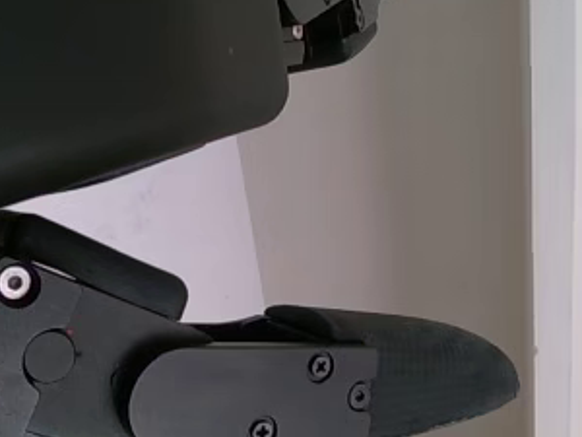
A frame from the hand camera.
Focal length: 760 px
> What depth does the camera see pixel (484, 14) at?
492 mm
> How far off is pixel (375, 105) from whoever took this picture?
534 mm
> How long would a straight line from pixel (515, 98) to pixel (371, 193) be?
115 mm
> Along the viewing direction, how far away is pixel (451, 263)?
553 mm
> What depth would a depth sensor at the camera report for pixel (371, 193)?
556 mm
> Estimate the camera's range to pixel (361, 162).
551 mm
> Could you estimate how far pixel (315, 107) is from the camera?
549 mm
